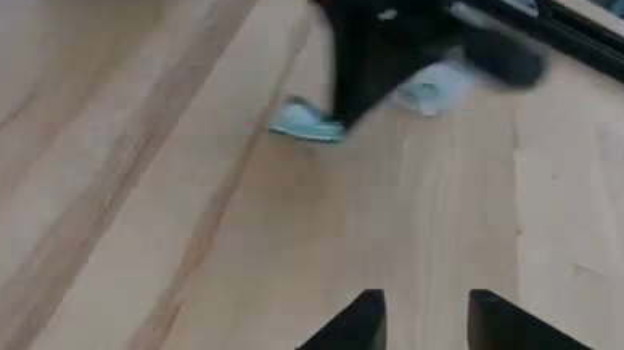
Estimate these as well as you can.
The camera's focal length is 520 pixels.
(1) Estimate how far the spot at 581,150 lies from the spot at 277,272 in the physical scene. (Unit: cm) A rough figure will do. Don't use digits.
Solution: Thirty-two centimetres
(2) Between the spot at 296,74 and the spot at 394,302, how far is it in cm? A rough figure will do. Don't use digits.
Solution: Eighteen centimetres
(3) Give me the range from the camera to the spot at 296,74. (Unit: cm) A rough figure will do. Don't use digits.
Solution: Thirty-eight centimetres
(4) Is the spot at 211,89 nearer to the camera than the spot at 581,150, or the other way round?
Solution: The spot at 211,89
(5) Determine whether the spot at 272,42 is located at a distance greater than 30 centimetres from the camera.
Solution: Yes
